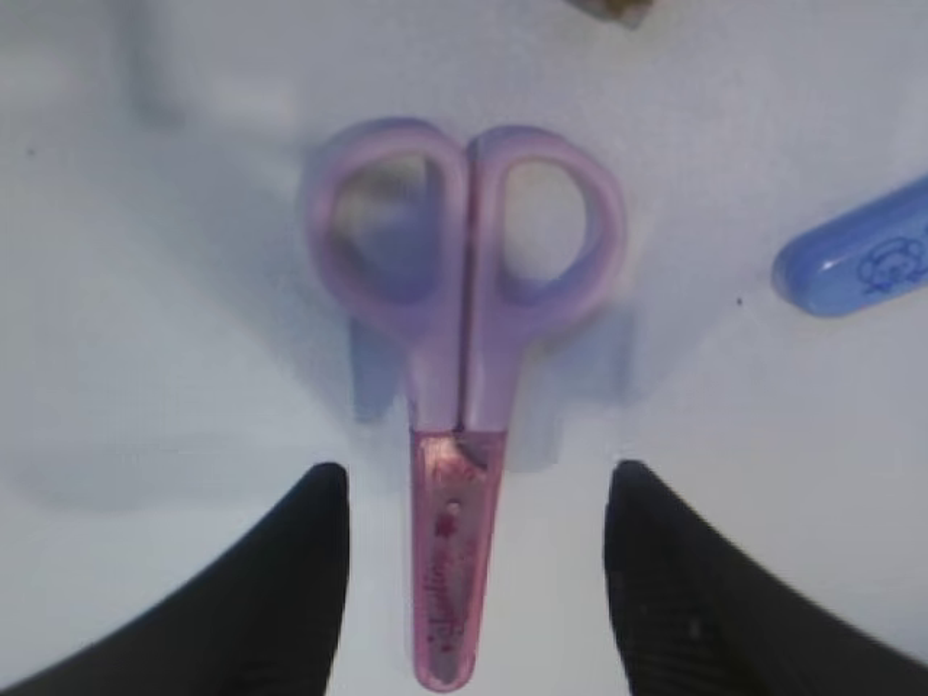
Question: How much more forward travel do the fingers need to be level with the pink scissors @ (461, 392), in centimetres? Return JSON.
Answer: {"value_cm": 2.1}

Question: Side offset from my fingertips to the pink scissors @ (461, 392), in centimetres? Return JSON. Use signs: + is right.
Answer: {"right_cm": -0.3}

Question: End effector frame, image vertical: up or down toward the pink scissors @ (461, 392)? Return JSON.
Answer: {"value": "up"}

